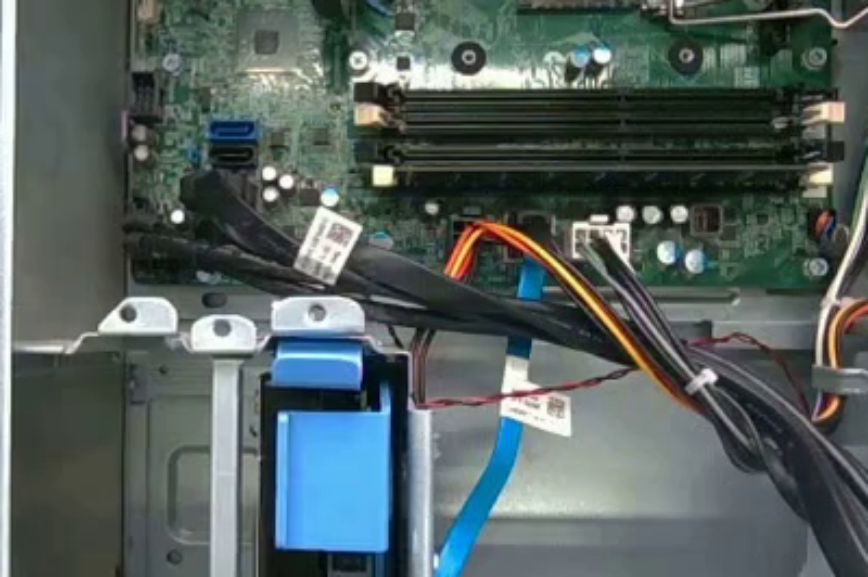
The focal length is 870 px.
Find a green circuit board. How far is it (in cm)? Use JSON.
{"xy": [239, 48], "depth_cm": 30.6}
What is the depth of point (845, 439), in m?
0.261
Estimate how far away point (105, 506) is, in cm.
29.2
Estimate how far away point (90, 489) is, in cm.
27.6
